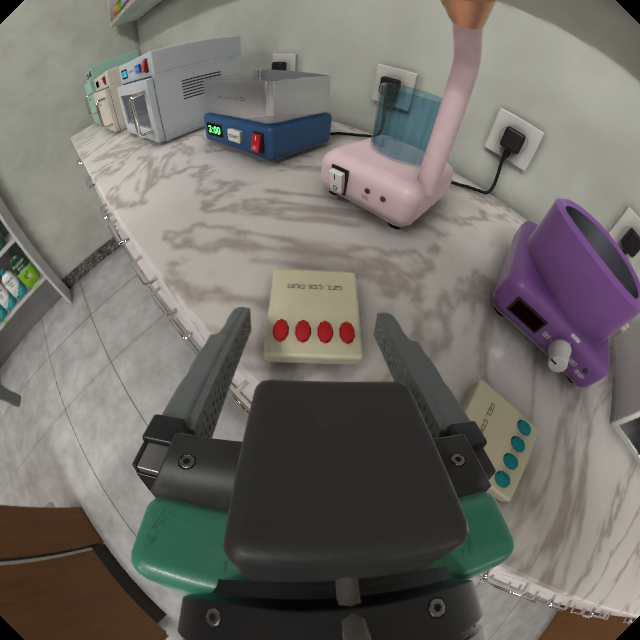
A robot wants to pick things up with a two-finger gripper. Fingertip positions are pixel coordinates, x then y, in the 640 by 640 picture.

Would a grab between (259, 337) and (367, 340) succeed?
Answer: Yes

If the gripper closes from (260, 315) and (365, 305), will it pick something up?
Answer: Yes

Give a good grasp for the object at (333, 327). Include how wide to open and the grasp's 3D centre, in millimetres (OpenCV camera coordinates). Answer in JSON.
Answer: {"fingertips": [[257, 313], [369, 317]], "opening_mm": 90, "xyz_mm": [-5, -4, 207]}

